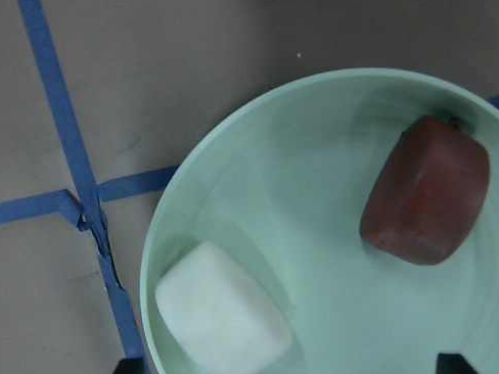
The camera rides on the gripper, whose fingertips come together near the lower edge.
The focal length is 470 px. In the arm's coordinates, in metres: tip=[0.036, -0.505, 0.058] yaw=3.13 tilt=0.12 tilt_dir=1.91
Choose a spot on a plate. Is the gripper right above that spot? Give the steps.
Plate: at (329, 289)
Going straight down, the gripper lands at: (272, 298)
Error right in the image ≈ 0.029 m
Error up in the image ≈ -0.002 m
Image right, in the arm's axes = (cos(yaw), sin(yaw)) = (cos(3.13), sin(3.13)) = (-1.000, 0.012)
Image up, in the arm's axes = (-sin(yaw), cos(yaw)) = (-0.012, -1.000)
Move = error right · image right + error up · image up = 0.029 · (-1.000, 0.012) + (-0.002) · (-0.012, -1.000) = (-0.029, 0.002) m
Target = tip + move = (0.036, -0.505) + (-0.029, 0.002) = (0.007, -0.503) m
Distance to move = √((-0.029)² + 0.002²) = 0.029 m
Lined up (within 0.02 m)? 0.029 ≥ 0.02, so no
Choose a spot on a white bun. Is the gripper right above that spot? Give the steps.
White bun: at (223, 313)
Going straight down, the gripper lands at: (272, 298)
Error right in the image ≈ -0.022 m
Error up in the image ≈ -0.001 m
Image right, in the arm's axes = (cos(yaw), sin(yaw)) = (cos(3.13), sin(3.13)) = (-1.000, 0.012)
Image up, in the arm's axes = (-sin(yaw), cos(yaw)) = (-0.012, -1.000)
Move = error right · image right + error up · image up = -0.022 · (-1.000, 0.012) + (-0.001) · (-0.012, -1.000) = (0.022, 0.001) m
Target = tip + move = (0.036, -0.505) + (0.022, 0.001) = (0.058, -0.504) m
Distance to move = √(0.022² + 0.001²) = 0.022 m
Lined up (within 0.02 m)? 0.022 ≥ 0.02, so no
